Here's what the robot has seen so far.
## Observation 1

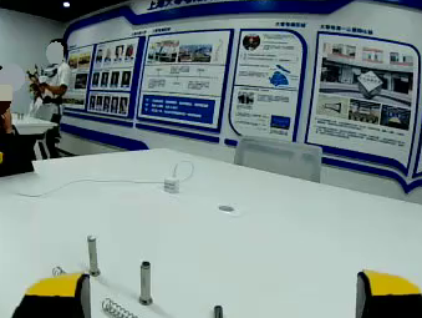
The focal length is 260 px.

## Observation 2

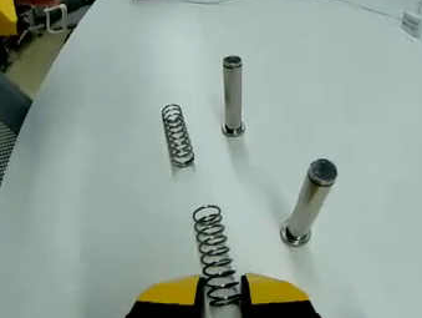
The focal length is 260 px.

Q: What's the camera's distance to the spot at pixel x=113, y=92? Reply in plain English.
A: Measured from the camera, the spot at pixel x=113, y=92 is 0.24 m away.
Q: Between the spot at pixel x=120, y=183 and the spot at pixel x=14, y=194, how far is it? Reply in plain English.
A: Measured point to point, the spot at pixel x=14, y=194 and the spot at pixel x=120, y=183 are 0.10 m apart.
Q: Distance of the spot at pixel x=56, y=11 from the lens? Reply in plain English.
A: The camera sees the spot at pixel x=56, y=11 at a depth of 1.64 m.
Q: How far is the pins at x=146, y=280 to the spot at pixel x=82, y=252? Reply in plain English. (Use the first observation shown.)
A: Straight-line distance, the pins at x=146, y=280 to the spot at pixel x=82, y=252: 0.15 m.
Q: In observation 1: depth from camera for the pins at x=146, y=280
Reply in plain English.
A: Relative to the camera, the pins at x=146, y=280 sits at a depth of 0.28 m.
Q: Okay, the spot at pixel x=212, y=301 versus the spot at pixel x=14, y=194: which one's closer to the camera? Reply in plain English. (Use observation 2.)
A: From the camera's viewpoint, the closer of the spot at pixel x=212, y=301 and the spot at pixel x=14, y=194 is the spot at pixel x=212, y=301.
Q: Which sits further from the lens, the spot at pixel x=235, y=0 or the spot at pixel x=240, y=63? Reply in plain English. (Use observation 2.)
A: From the camera's viewpoint, the farther of the spot at pixel x=240, y=63 and the spot at pixel x=235, y=0 is the spot at pixel x=235, y=0.
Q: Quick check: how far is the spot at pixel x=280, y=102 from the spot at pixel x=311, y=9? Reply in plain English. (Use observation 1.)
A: Between the spot at pixel x=280, y=102 and the spot at pixel x=311, y=9, the distance is 0.97 m.
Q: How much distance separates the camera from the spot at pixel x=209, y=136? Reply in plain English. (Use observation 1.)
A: Relative to the camera, the spot at pixel x=209, y=136 sits at a depth of 2.69 m.
